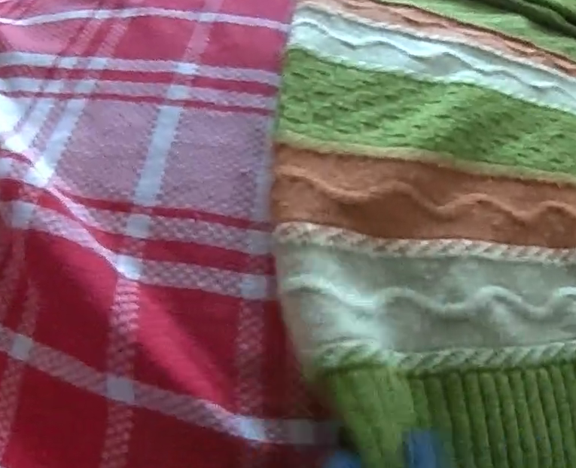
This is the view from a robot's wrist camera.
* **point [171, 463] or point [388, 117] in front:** Point [171, 463]
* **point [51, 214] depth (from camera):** 0.119 m
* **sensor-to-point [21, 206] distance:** 0.117 m
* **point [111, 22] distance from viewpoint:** 0.186 m
